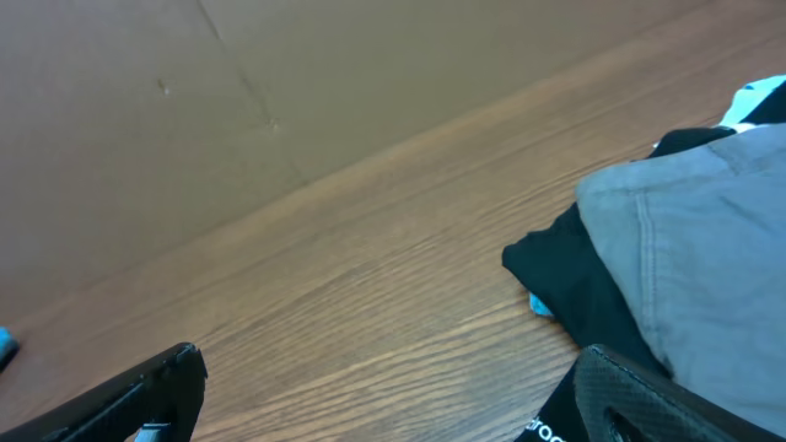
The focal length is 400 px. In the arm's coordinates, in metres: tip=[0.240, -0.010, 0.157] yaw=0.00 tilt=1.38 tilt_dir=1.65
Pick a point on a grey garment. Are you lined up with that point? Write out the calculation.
Grey garment: pixel (700, 233)
Spot straight below the gripper: below the picture
Gap right in the picture ≈ 0.149 m
Gap up in the picture ≈ 0.135 m
Picture right, in the arm's axes = (cos(yaw), sin(yaw)) = (cos(0.00), sin(0.00)) = (1.000, 0.000)
Picture up, in the arm's axes = (-sin(yaw), cos(yaw)) = (0.000, 1.000)
Move = gap right × picture right + gap up × picture up = 0.149 × (1.000, 0.000) + 0.135 × (0.000, 1.000) = (0.149, 0.135) m
Goal = tip + move = (0.240, -0.010) + (0.149, 0.135) = (0.389, 0.125) m
Distance to move = √(0.149² + 0.135²) = 0.201 m
Lined up (within 0.02 m)? 0.201 ≥ 0.02, so no
